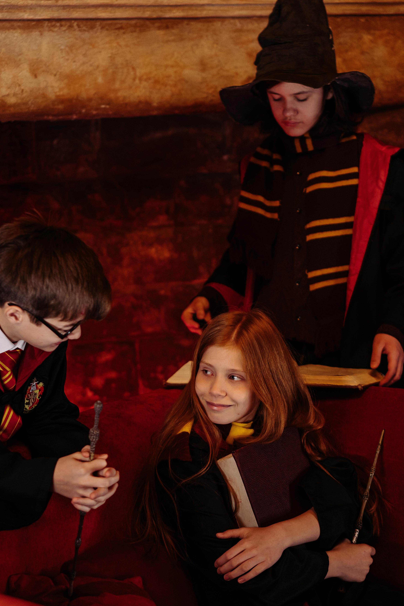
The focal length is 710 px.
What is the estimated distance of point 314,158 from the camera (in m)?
2.09

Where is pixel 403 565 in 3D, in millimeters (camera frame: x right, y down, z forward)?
(446, 581, 1609)

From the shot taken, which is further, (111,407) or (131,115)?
(131,115)

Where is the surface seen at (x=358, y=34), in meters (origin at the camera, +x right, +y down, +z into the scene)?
(0.58, -1.00, 2.60)

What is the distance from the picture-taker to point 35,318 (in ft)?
4.48

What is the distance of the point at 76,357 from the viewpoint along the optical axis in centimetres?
297

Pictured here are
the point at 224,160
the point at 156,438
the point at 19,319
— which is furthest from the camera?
the point at 224,160

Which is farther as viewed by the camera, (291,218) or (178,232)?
(178,232)

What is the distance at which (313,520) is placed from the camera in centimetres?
150

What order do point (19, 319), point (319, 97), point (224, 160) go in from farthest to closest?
point (224, 160) > point (319, 97) > point (19, 319)

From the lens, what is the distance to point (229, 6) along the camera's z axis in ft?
8.12

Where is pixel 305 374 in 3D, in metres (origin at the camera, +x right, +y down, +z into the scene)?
(0.27, 0.18, 1.85)

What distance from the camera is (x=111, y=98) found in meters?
2.46

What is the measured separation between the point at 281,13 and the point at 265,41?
90mm

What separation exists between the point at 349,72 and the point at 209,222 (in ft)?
3.94

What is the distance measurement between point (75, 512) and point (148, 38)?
5.51 ft

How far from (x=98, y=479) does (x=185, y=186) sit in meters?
1.86

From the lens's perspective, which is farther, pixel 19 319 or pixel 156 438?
pixel 156 438

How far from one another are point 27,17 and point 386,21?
1.32 m

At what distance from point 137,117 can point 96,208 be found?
411 mm

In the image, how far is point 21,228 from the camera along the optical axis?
1.42m

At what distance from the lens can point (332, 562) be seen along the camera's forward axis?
150 centimetres

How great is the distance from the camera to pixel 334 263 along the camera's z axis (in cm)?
202
